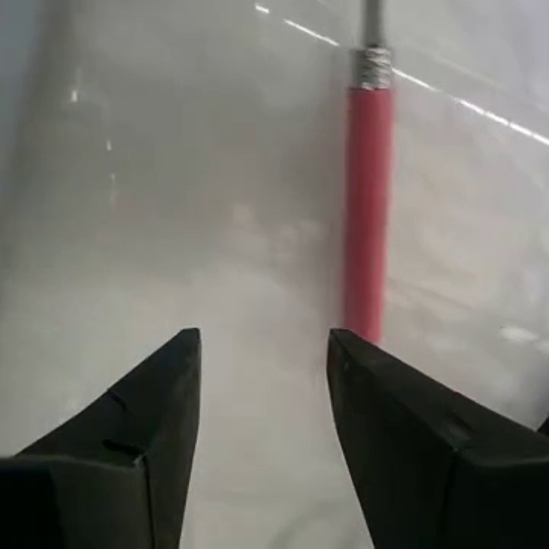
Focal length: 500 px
fingertip move to the fork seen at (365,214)	Right 0.024 meters, up 0.025 meters, forward 0.029 meters
